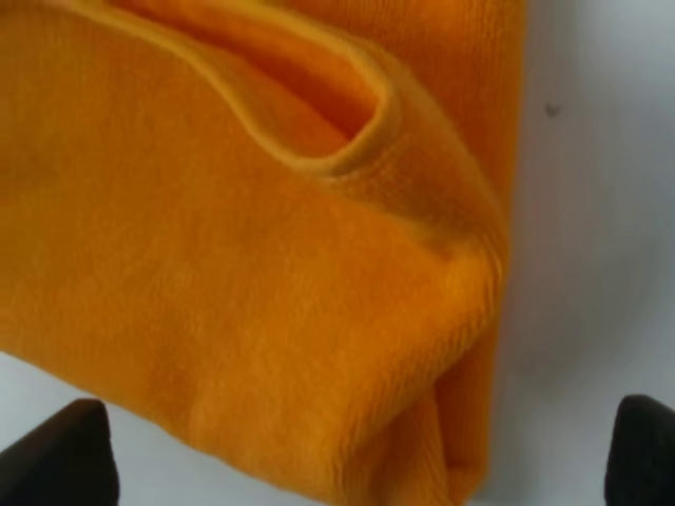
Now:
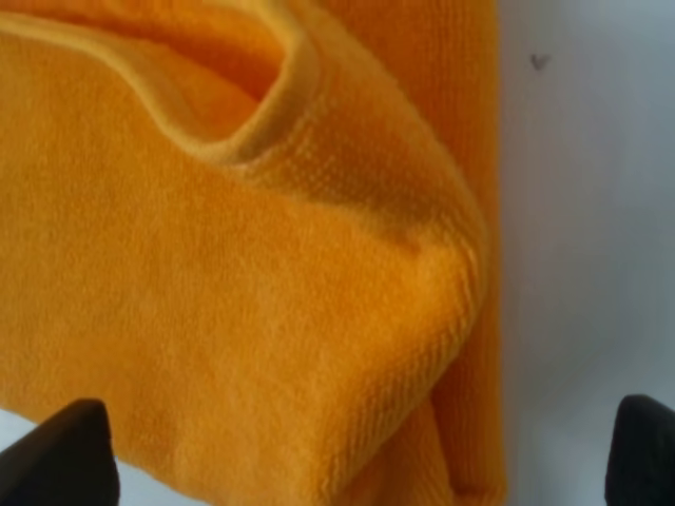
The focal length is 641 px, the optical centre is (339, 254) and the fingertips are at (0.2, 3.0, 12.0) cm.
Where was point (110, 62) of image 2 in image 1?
[197, 67]
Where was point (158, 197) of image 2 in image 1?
[206, 181]
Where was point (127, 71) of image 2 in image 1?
[214, 77]
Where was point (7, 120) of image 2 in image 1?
[58, 92]
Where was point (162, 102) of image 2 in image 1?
[253, 113]
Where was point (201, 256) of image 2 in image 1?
[242, 237]
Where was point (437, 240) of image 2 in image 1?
[471, 252]
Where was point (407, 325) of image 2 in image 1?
[434, 317]
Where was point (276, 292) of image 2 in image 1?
[312, 276]
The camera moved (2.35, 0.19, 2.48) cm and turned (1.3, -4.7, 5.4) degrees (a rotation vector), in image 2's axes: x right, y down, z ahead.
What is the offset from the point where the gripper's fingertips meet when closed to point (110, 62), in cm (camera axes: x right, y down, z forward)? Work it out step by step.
In image 1: (197, 67)
Lens distortion: small
Without the rotation = (197, 67) rotated by (-1.3, 4.7, -5.4) degrees = (236, 97)
Disparity in x = 236 - 110 = 126 px
Pixels from centre = 236 - 339 = -103 px
Depth = (focal length * move right - pixels from centre * move ahead) / disparity = (641 * 2.35 - (-103) * 2.48) / 126 = (1506.35 - (-255.44)) / 126 = 1761.79 / 126 = 14.0 cm
Right of the camera = (x - centre x) * depth / focal length = (110 - 339) * 14.0 / 641 = -5.0 cm
Down from the camera = (y - centre y) * depth / focal length = (62 - 254) * 14.0 / 641 = -4.2 cm
Offset = (right, down, depth) - fingertips = (-5.0, -4.2, 14.0) - (0.2, 3.0, 12.0) = (-5.2, -7.2, 2.0) cm
Between the fingers? no
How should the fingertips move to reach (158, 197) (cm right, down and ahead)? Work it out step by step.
In image 1: (206, 181)
Lens distortion: small
Without the rotation = (206, 181) rotated by (-1.3, 4.7, -5.4) degrees = (255, 207)
Disparity in x = 255 - 158 = 97 px
Pixels from centre = 255 - 339 = -84 px
Depth = (focal length * move right - pixels from centre * move ahead) / disparity = (641 * 2.35 - (-84) * 2.48) / 97 = (1506.35 - (-208.32)) / 97 = 1714.67 / 97 = 17.7 cm
Right of the camera = (x - centre x) * depth / focal length = (158 - 339) * 17.7 / 641 = -5.0 cm
Down from the camera = (y - centre y) * depth / focal length = (197 - 254) * 17.7 / 641 = -1.6 cm
Offset = (right, down, depth) - fingertips = (-5.0, -1.6, 17.7) - (0.2, 3.0, 12.0) = (-5.2, -4.6, 5.7) cm
Between the fingers? no
